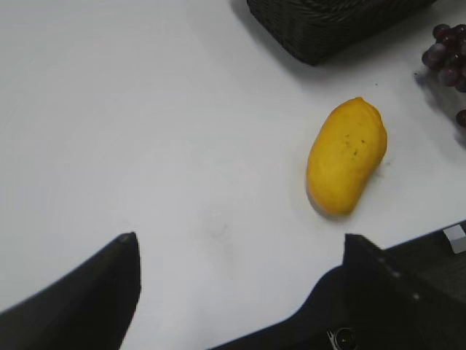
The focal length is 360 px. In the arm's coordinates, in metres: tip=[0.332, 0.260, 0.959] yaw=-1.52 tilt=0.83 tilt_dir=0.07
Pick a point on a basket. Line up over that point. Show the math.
Basket: at (328, 26)
Going straight down, the gripper lands at: (241, 314)
Error right in the picture ≈ 0.086 m
Error up in the picture ≈ 0.260 m
Picture right, in the arm's axes = (cos(yaw), sin(yaw)) = (cos(-1.52), sin(-1.52)) = (0.051, -0.999)
Picture up, in the arm's axes = (-sin(yaw), cos(yaw)) = (0.999, 0.051)
Move = error right × picture right + error up × picture up = 0.086 × (0.051, -0.999) + 0.260 × (0.999, 0.051) = (0.264, -0.073) m
New position = tip + move = (0.332, 0.260) + (0.264, -0.073) = (0.596, 0.187) m
Distance to move = √(0.264² + (-0.073)²) = 0.274 m
Lined up already (within 0.02 m)? 0.274 ≥ 0.02, so no
